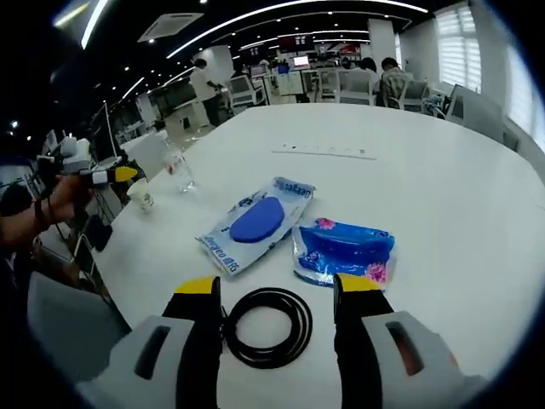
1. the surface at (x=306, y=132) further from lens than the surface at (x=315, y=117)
Nope
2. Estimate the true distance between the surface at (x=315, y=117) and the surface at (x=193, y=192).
578 mm
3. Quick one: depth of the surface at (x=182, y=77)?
4232 mm
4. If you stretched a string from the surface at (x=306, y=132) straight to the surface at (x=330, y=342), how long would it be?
591 mm
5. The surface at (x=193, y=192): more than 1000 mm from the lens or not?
Nope
